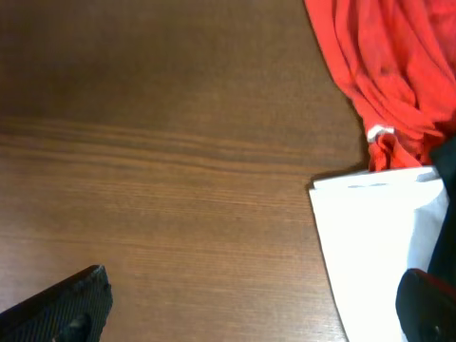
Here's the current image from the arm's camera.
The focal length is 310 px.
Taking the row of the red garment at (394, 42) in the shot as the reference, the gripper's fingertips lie below it.
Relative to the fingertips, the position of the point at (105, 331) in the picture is lower.
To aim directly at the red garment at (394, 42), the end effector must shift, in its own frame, up.
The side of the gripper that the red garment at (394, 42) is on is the right.
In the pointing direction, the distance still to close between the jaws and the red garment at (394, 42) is 0.231 meters.
